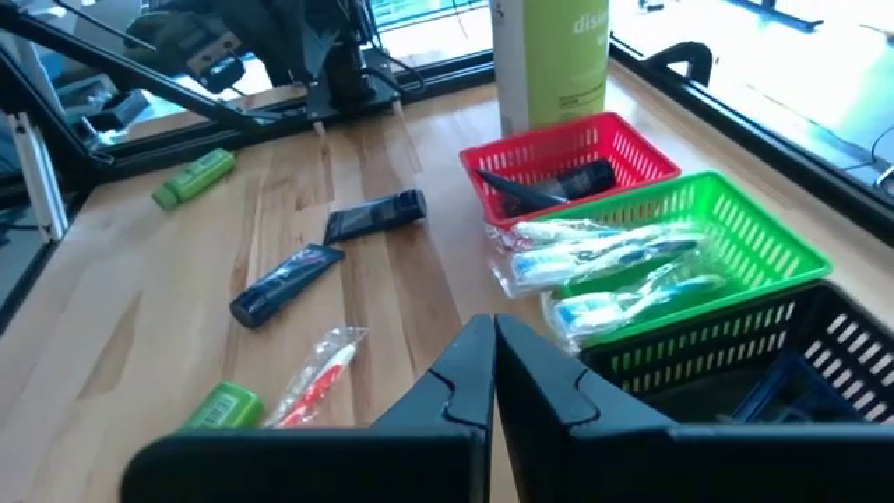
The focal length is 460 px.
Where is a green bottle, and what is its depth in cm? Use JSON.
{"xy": [215, 165], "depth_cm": 54.0}
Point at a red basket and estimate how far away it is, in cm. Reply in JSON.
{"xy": [532, 155], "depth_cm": 42.5}
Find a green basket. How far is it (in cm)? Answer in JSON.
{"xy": [756, 252], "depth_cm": 30.4}
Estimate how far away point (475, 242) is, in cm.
40.3
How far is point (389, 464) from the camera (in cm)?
3.5
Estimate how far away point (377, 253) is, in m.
0.413
